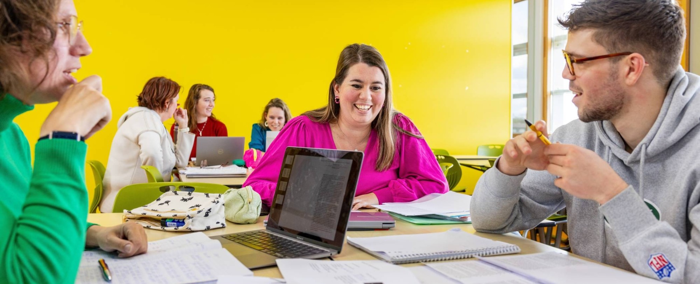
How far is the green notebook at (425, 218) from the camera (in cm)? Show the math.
Opposite edges: (392, 216), (471, 221)
Real size: about 26.1 cm
Size in pixels = sqrt((471 - 392)^2 + (221 - 216)^2) = 79 px
Focal length: about 480 px
Depth = focal length * real size / size in pixels = 480 * 26.1 / 79 = 158.6 cm
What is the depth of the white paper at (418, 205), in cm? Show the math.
Opposite edges: (373, 206), (471, 201)
Real size: about 35.7 cm
Size in pixels = sqrt((471 - 373)^2 + (206 - 201)^2) = 98 px
Depth = focal length * real size / size in pixels = 480 * 35.7 / 98 = 174.9 cm
